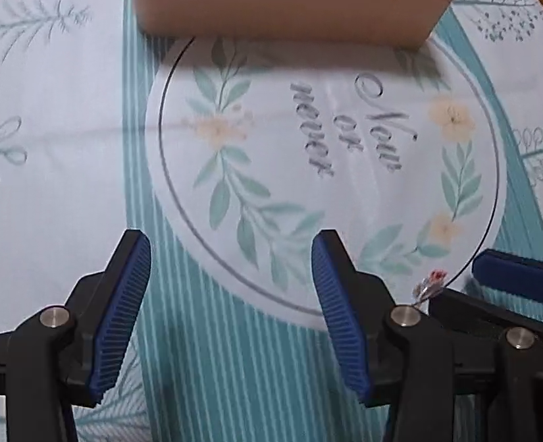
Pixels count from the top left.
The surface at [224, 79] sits 19.8 cm from the camera.
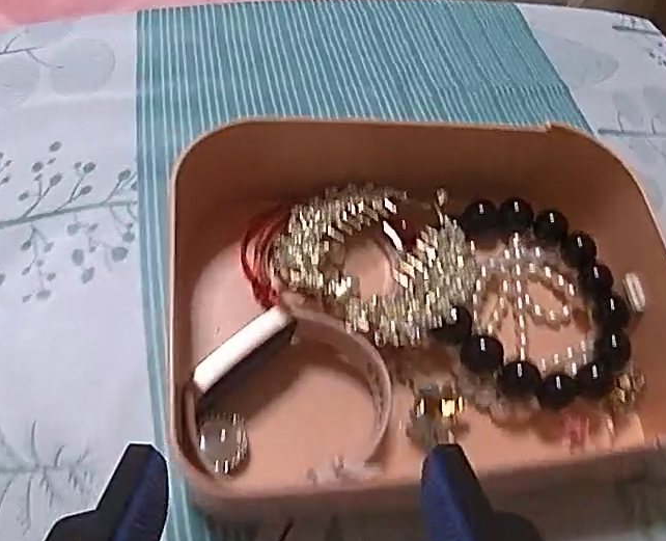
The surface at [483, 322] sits 24.2 cm from the camera.
